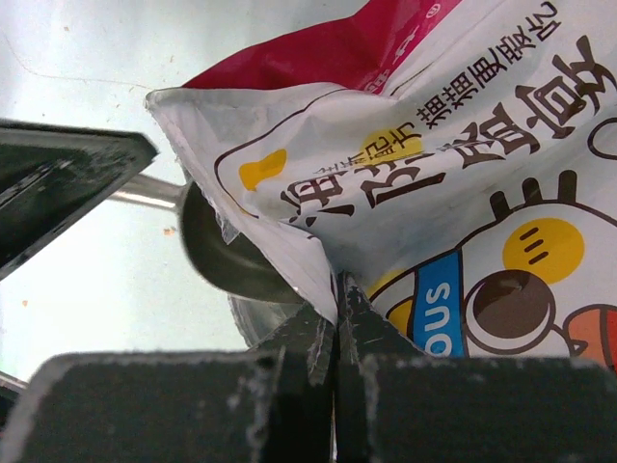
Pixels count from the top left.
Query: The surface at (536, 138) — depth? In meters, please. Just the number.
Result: 0.197
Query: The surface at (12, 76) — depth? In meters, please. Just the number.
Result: 0.394
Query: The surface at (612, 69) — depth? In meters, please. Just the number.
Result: 0.196
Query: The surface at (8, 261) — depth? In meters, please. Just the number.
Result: 0.183
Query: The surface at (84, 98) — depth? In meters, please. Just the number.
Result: 0.369
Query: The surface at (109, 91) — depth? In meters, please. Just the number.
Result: 0.359
